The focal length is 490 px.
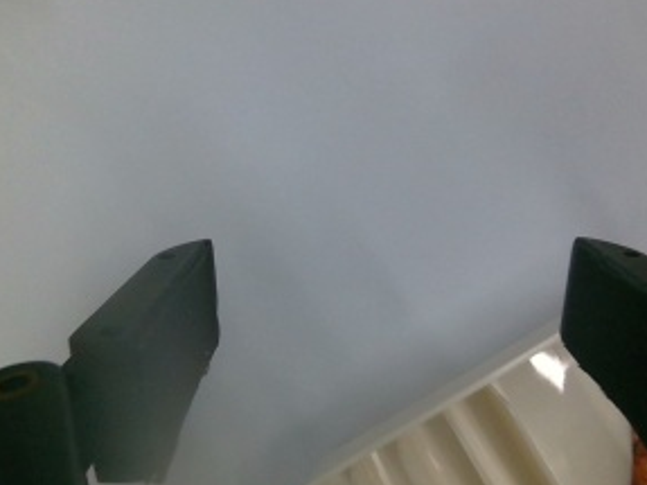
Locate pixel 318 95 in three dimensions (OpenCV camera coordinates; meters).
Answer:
(-0.002, -0.082, 0.274)

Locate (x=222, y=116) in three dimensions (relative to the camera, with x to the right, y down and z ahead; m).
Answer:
(-0.057, -0.072, 0.281)

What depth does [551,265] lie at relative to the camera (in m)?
0.258

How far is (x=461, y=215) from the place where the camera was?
0.865 feet

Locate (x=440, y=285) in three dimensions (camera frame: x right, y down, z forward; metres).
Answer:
(0.064, 0.023, 0.264)

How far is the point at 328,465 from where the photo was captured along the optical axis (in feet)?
0.860

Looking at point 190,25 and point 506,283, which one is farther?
point 190,25

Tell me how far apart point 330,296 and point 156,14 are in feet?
0.627

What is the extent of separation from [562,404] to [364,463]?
0.109m

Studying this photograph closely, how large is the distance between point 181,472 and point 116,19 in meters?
0.263

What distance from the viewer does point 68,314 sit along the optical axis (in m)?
0.289

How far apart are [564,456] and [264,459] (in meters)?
0.160

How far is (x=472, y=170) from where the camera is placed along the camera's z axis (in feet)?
0.863

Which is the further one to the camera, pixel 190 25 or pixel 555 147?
pixel 190 25

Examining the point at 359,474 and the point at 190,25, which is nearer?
the point at 359,474

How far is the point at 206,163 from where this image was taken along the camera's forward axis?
0.281m

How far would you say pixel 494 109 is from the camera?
26.2 cm

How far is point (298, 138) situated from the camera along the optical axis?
0.275 meters

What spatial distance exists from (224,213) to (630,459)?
253 millimetres

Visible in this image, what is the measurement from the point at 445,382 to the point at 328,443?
7.2 cm

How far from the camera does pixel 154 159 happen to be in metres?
0.285
